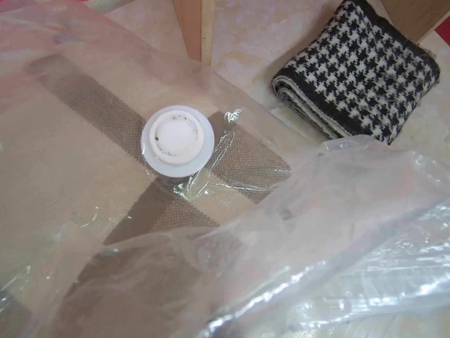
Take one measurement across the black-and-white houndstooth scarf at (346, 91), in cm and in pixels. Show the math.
Actual size ≈ 19.4 cm
Edge pixels: (317, 127), (398, 31)
Size in pixels = sqrt((398 - 317)^2 + (127 - 31)^2) = 126 px
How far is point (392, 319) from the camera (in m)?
0.273
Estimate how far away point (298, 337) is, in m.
0.257
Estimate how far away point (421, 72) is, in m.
0.317
